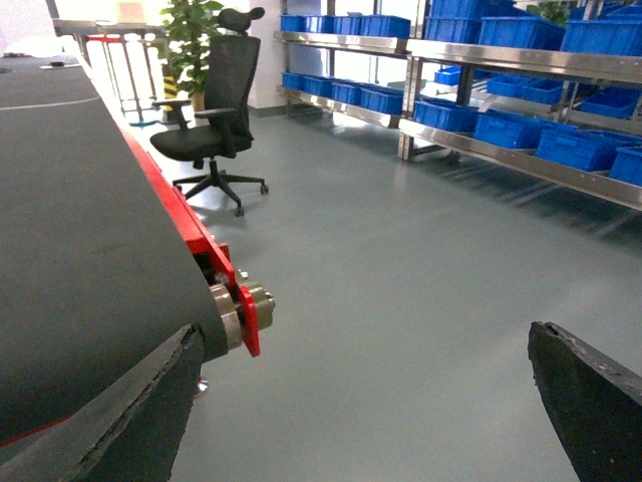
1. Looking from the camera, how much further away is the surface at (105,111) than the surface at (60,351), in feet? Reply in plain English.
The depth gap between the surface at (60,351) and the farther surface at (105,111) is 2.9 feet.
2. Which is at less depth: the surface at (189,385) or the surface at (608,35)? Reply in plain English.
Measured from the camera, the closer of the surface at (189,385) and the surface at (608,35) is the surface at (189,385).
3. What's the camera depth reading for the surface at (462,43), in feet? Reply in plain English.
The surface at (462,43) sits 8.3 feet from the camera.
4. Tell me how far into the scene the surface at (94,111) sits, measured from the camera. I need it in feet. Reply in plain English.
The surface at (94,111) is at a depth of 4.2 feet.
